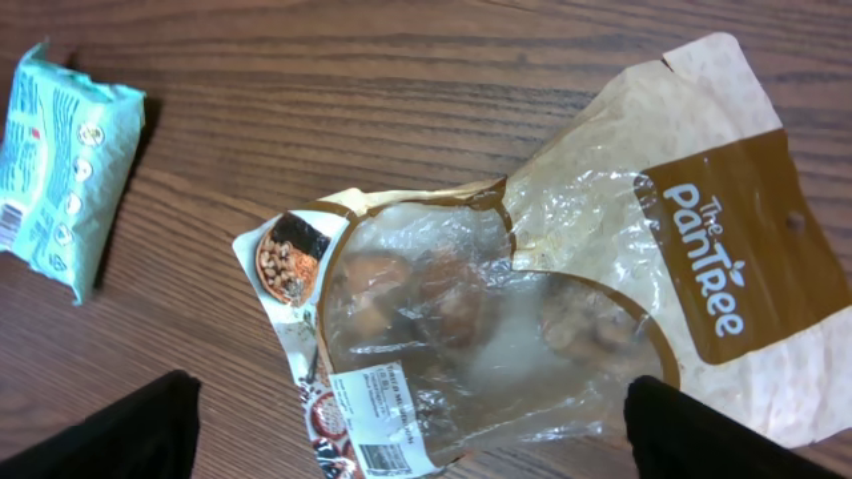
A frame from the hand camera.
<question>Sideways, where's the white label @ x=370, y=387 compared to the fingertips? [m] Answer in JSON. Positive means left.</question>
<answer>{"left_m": 0.021}</answer>
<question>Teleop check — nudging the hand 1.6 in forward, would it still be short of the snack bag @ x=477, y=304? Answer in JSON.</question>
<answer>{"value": true}</answer>
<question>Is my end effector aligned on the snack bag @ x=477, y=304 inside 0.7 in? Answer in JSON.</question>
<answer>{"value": false}</answer>
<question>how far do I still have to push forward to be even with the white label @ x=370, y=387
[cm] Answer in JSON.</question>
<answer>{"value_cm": 6.2}</answer>
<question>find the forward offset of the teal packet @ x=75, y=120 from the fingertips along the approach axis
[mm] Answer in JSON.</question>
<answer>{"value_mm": 146}</answer>
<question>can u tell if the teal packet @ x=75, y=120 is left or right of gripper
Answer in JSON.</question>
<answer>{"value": "left"}</answer>
